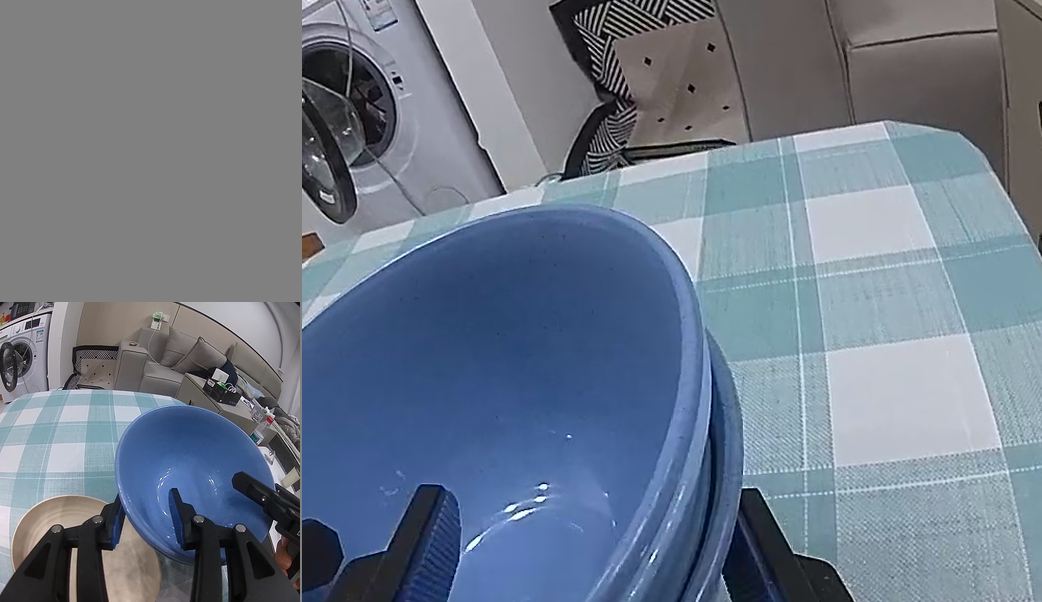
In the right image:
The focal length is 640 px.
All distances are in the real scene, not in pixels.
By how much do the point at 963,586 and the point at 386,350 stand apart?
225 mm

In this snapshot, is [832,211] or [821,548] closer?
[821,548]

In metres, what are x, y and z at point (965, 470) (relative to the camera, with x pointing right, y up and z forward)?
(0.125, -0.068, 0.242)

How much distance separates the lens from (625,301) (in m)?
0.162

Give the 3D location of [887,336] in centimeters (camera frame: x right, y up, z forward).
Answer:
(11.1, -1.7, 31.6)

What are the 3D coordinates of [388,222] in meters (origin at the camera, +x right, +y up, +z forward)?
(-0.742, 0.217, 1.569)

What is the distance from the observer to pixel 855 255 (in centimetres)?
37.4

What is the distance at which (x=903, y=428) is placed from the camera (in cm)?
27.0

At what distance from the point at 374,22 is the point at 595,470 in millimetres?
1387

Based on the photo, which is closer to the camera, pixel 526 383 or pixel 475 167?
pixel 526 383

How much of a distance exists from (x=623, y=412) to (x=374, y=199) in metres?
1.591

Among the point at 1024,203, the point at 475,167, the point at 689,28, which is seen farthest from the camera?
the point at 689,28

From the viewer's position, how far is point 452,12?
1.235 m

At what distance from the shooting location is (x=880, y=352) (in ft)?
1.013

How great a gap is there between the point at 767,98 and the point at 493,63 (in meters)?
0.644

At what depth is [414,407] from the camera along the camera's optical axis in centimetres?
19.9

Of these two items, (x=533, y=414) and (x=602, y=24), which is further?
(x=602, y=24)

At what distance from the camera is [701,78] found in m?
1.802

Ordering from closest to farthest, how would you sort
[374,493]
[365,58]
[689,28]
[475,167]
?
[374,493] < [365,58] < [475,167] < [689,28]

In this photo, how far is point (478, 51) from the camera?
51.00 inches

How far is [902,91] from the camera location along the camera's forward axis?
96.5 centimetres

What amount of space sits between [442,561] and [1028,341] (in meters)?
0.287

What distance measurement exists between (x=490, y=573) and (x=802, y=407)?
0.172 meters
